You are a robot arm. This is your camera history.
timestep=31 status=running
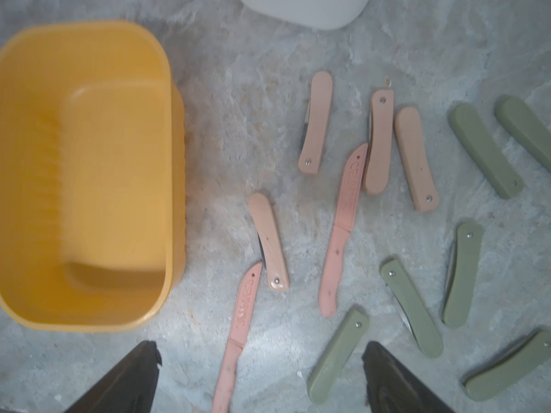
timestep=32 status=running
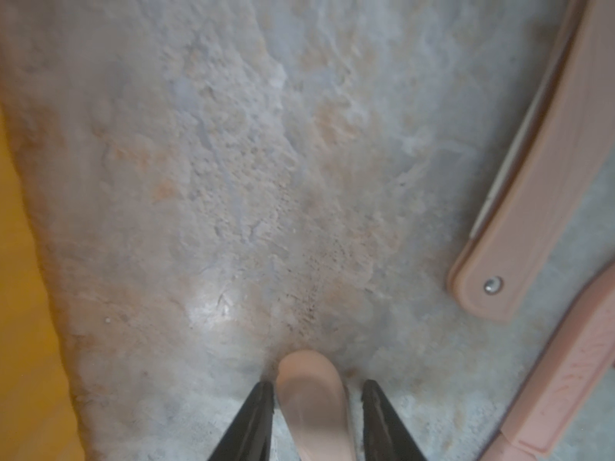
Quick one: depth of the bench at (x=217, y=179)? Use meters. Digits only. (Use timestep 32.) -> 0.078
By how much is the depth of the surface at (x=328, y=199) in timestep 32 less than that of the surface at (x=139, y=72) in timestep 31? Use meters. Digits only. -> 0.163
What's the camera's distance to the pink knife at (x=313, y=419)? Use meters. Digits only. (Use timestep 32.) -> 0.088
